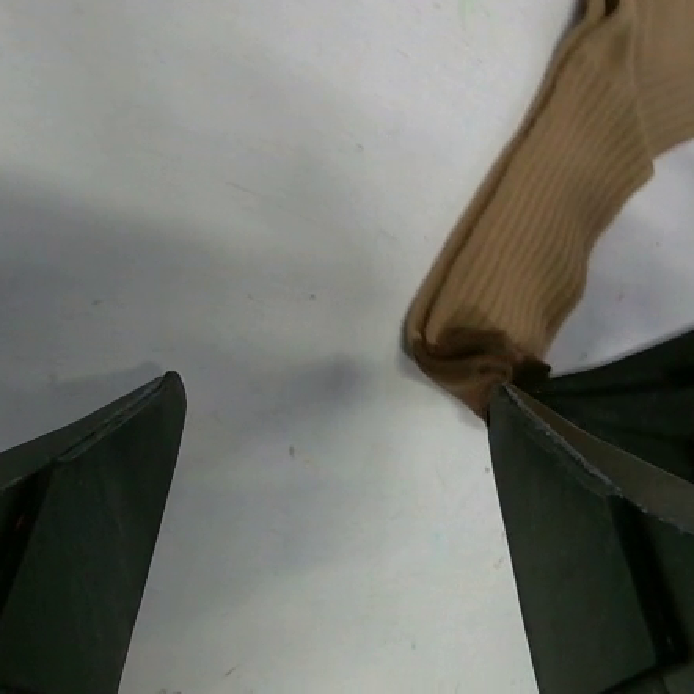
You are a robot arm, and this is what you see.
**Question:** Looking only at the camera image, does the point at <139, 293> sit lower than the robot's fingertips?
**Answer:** No.

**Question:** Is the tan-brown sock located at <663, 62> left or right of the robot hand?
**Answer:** Should be right.

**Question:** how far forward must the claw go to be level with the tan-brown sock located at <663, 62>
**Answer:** 0.192 meters along the approach axis.

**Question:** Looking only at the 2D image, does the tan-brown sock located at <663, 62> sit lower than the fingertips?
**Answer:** No.

